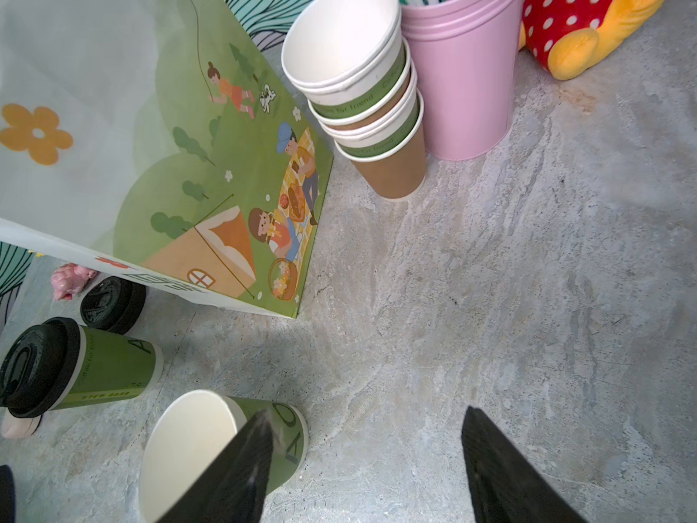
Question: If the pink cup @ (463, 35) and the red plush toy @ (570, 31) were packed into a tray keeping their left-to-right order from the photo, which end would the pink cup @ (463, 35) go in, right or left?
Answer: left

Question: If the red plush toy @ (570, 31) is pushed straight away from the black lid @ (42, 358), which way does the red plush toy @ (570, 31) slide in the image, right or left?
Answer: right

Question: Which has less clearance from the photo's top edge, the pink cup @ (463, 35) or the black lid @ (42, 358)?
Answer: the pink cup

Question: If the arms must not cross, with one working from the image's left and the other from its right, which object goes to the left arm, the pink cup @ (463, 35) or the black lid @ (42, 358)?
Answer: the black lid

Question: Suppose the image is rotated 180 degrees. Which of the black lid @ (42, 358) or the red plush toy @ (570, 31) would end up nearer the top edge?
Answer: the black lid

